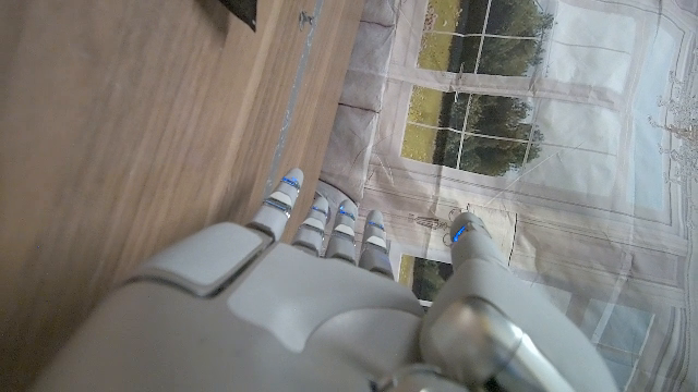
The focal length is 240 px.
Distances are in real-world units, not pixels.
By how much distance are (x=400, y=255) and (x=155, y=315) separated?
1.671 feet

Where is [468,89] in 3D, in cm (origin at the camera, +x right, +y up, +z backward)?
(25.0, 23.1, -52.7)

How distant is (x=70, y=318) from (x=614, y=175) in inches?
29.04

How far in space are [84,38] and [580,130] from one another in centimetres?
67.7

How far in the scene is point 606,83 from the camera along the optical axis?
48.2cm

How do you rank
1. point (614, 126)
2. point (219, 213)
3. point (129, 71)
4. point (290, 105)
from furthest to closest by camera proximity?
point (614, 126), point (290, 105), point (219, 213), point (129, 71)

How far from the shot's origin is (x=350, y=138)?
53.7cm

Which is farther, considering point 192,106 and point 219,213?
point 219,213

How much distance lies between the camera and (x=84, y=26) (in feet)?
0.24

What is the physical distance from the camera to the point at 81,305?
0.09 meters

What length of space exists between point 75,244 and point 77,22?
0.214 ft

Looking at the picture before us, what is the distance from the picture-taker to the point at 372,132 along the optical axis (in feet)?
1.76

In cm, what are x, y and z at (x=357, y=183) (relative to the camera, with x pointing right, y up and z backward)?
(0.8, 4.3, -53.5)

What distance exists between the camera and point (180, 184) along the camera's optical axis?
0.413 ft

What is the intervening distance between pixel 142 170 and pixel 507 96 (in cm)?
61.1

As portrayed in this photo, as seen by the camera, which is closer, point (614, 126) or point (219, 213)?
point (219, 213)

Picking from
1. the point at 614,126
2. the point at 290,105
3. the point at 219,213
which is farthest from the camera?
the point at 614,126

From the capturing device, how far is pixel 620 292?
1.595 feet

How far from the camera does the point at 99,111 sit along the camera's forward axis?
0.08 metres

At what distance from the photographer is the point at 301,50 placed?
0.24m

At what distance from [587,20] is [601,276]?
1.588 feet

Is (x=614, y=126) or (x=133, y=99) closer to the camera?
(x=133, y=99)

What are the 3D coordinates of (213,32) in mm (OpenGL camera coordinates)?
(-71, 81, -122)
